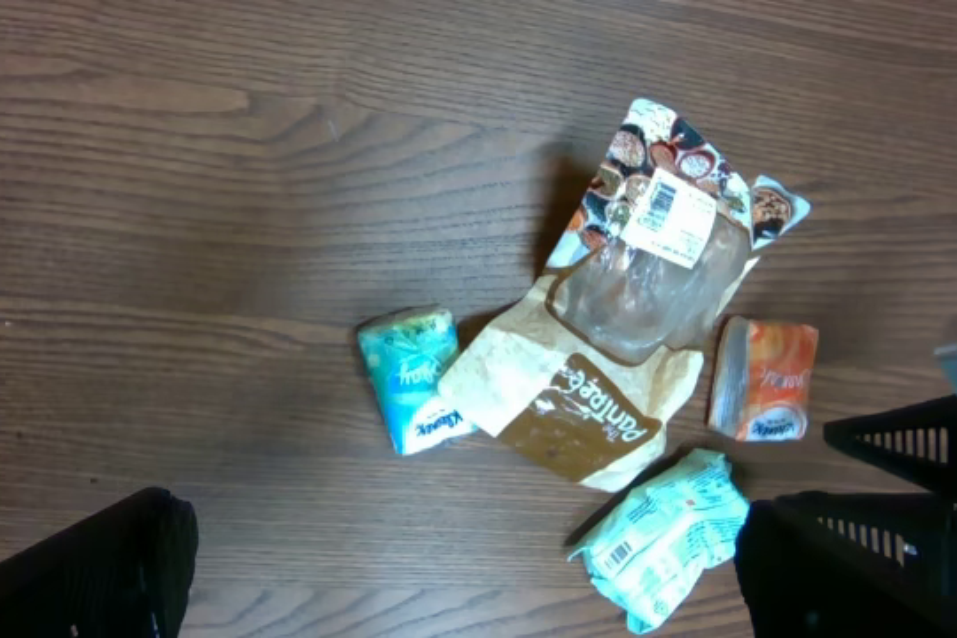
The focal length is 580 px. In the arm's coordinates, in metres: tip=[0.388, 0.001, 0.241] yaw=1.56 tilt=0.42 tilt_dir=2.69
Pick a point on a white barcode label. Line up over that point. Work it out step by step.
White barcode label: pixel (665, 231)
Spot straight below the gripper: (382, 353)
Error right in the picture ~ 0.143 m
Error up in the picture ~ 0.066 m
Picture right, in the arm's axes = (cos(yaw), sin(yaw)) = (cos(1.56), sin(1.56)) = (0.011, 1.000)
Picture up, in the arm's axes = (-sin(yaw), cos(yaw)) = (-1.000, 0.011)
Move = error right * picture right + error up * picture up = 0.143 * (0.011, 1.000) + 0.066 * (-1.000, 0.011) = (-0.064, 0.144) m
Goal = tip + move = (0.388, 0.001) + (-0.064, 0.144) = (0.324, 0.145) m
Distance to move = sqrt((-0.064)**2 + 0.144**2) = 0.158 m
Lined up already (within 0.02 m)? 0.158 >= 0.02, so no
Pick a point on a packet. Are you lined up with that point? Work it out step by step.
Packet: pixel (661, 539)
Spot straight below the gripper: (382, 353)
Error right in the picture ~ 0.173 m
Error up in the picture ~ -0.122 m
Picture right, in the arm's axes = (cos(yaw), sin(yaw)) = (cos(1.56), sin(1.56)) = (0.011, 1.000)
Picture up, in the arm's axes = (-sin(yaw), cos(yaw)) = (-1.000, 0.011)
Move = error right * picture right + error up * picture up = 0.173 * (0.011, 1.000) + (-0.122) * (-1.000, 0.011) = (0.124, 0.172) m
Goal = tip + move = (0.388, 0.001) + (0.124, 0.172) = (0.512, 0.173) m
Distance to move = sqrt(0.124**2 + 0.172**2) = 0.212 m
Lined up (within 0.02 m)? 0.212 >= 0.02, so no
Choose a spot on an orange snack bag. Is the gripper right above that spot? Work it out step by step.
Orange snack bag: pixel (764, 365)
Spot straight below the gripper: (382, 353)
Error right in the picture ~ 0.232 m
Error up in the picture ~ -0.011 m
Picture right, in the arm's axes = (cos(yaw), sin(yaw)) = (cos(1.56), sin(1.56)) = (0.011, 1.000)
Picture up, in the arm's axes = (-sin(yaw), cos(yaw)) = (-1.000, 0.011)
Move = error right * picture right + error up * picture up = 0.232 * (0.011, 1.000) + (-0.011) * (-1.000, 0.011) = (0.014, 0.232) m
Goal = tip + move = (0.388, 0.001) + (0.014, 0.232) = (0.402, 0.233) m
Distance to move = sqrt(0.014**2 + 0.232**2) = 0.232 m
Lined up (within 0.02 m)? 0.232 >= 0.02, so no
